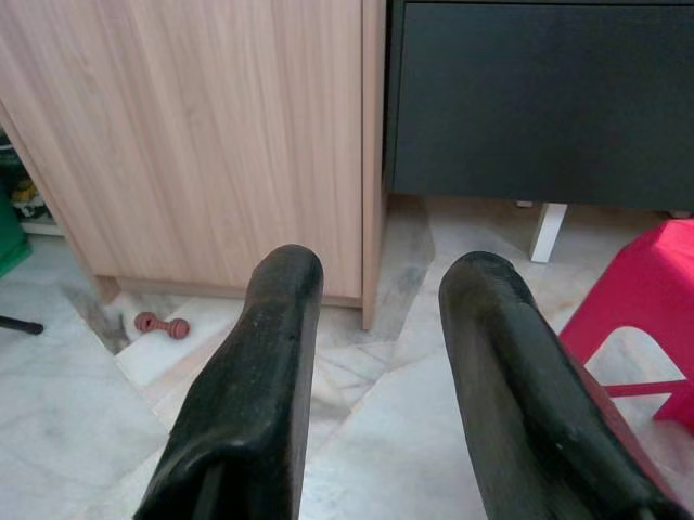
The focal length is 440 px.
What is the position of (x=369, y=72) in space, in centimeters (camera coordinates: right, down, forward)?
(2.3, -24.5, 57.0)

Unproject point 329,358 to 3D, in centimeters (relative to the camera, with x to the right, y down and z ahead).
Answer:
(-4.2, 18.4, 83.9)

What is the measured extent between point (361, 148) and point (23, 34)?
0.481 m

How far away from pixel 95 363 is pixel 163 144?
0.447 m

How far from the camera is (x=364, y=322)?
34.34 inches

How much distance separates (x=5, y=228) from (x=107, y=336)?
42.9 cm

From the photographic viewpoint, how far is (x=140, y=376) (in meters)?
0.805

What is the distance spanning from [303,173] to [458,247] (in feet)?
1.804

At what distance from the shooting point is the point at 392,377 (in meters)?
0.805

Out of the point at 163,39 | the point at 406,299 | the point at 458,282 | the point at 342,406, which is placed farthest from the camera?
the point at 406,299

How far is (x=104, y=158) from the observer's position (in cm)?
70.5

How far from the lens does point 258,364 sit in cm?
6.2

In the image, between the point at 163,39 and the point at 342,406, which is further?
the point at 342,406

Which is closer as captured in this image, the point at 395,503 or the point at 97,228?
the point at 395,503

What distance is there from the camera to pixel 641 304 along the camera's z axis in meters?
0.383

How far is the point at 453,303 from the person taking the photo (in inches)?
3.81

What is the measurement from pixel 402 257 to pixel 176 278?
0.511 metres

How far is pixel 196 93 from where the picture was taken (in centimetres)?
61.3

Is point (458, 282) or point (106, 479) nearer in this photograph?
point (458, 282)

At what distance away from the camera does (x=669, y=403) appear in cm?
72.0

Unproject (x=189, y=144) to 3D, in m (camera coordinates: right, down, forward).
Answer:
(-0.246, -0.177, 0.667)

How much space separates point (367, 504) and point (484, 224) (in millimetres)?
771

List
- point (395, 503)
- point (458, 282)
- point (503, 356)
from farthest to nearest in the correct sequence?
point (395, 503) > point (458, 282) > point (503, 356)
